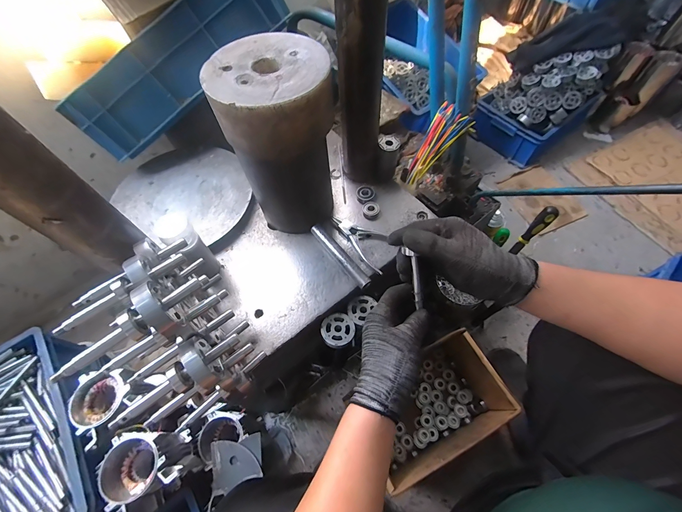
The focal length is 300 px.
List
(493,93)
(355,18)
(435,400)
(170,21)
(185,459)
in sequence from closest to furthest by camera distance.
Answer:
(355,18) < (170,21) < (185,459) < (435,400) < (493,93)

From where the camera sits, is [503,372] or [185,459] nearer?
[185,459]

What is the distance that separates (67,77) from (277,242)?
0.53 meters

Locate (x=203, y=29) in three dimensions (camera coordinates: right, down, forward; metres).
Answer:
(-0.239, -0.395, 0.523)

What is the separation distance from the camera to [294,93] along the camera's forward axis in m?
0.31

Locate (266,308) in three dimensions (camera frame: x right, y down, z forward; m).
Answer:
(-0.116, 0.082, 0.467)

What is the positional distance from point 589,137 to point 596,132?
0.03m

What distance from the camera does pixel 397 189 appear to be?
1.855 feet

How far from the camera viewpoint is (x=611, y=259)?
0.94 metres

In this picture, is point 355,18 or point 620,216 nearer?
point 355,18

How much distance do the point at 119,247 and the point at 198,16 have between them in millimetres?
427

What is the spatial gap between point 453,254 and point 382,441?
208mm

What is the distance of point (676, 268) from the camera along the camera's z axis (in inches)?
31.24

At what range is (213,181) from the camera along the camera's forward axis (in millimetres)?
575

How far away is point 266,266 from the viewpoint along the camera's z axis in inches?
19.92

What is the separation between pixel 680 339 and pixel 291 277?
461mm

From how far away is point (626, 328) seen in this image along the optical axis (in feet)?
1.02

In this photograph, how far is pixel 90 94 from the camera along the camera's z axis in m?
0.50

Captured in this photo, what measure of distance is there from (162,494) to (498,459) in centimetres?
74.4

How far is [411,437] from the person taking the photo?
723 mm

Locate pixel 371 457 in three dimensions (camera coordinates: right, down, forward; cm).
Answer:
(3.0, 19.7, 29.3)

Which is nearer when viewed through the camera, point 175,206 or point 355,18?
point 355,18

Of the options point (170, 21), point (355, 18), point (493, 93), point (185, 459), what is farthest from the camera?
point (493, 93)
